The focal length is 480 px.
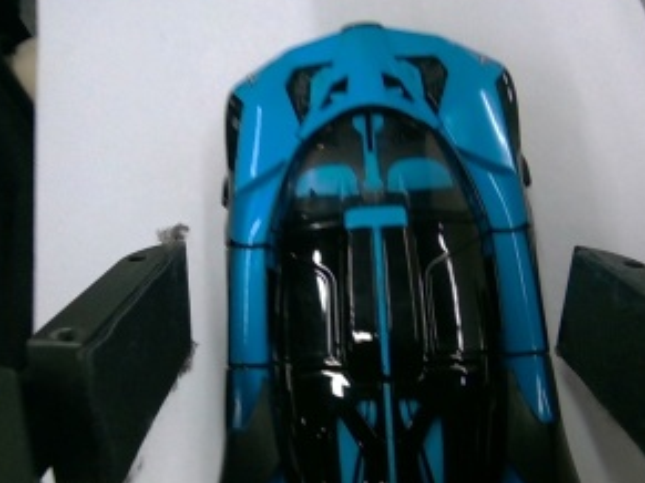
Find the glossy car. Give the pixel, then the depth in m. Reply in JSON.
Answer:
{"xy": [380, 300], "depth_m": 0.087}

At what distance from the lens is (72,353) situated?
6.1cm

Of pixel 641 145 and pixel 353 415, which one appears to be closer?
pixel 353 415

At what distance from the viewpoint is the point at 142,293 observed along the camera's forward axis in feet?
0.25

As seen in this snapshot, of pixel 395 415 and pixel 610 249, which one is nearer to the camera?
pixel 395 415

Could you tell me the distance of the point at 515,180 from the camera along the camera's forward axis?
0.329 feet

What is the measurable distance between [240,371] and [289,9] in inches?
4.42

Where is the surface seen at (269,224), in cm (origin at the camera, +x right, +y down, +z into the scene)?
(-1.1, -0.4, 10.2)

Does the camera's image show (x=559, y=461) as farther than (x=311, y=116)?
No

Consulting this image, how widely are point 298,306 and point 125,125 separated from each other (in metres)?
0.09

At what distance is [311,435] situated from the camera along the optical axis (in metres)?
0.09

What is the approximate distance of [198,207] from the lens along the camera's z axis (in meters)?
0.13

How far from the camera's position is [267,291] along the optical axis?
98 mm

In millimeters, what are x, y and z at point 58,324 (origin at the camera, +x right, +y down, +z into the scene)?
(-36, 11, 65)

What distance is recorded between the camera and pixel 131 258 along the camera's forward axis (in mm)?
88

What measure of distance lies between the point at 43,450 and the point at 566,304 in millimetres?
88

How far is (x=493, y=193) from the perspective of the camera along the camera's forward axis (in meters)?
0.10

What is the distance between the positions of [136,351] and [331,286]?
0.04 m
